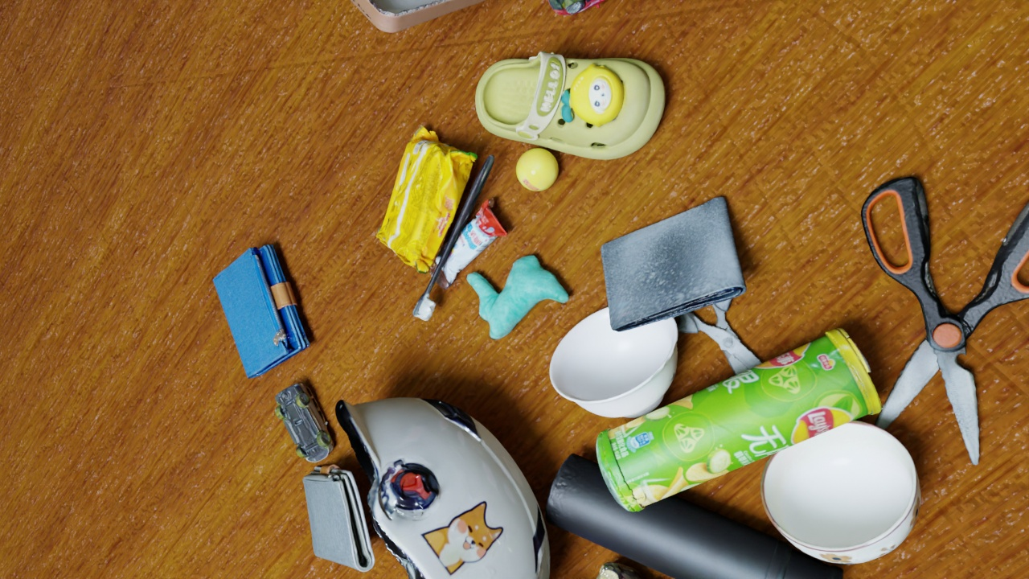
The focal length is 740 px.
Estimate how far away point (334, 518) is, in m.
0.779
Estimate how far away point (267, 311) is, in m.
0.841
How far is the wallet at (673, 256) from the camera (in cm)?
64.0
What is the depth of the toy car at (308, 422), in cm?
83.8
